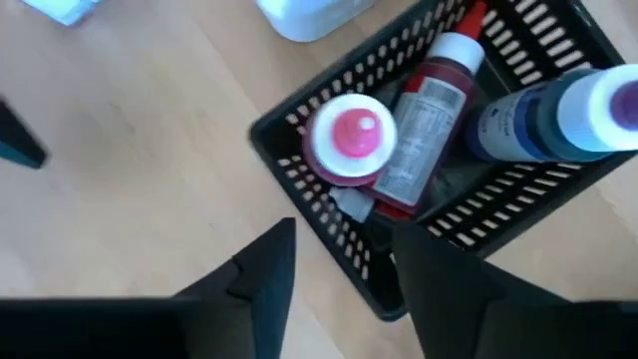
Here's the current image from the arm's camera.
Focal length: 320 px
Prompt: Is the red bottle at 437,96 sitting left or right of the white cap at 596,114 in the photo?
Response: left

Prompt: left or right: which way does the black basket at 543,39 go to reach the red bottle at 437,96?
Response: left

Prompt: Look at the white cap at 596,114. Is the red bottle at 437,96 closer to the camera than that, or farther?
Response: farther

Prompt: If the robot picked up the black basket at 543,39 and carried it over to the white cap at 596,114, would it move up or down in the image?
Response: down

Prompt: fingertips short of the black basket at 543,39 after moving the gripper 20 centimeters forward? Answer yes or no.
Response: No.

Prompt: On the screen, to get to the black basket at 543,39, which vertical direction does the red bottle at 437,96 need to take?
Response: up

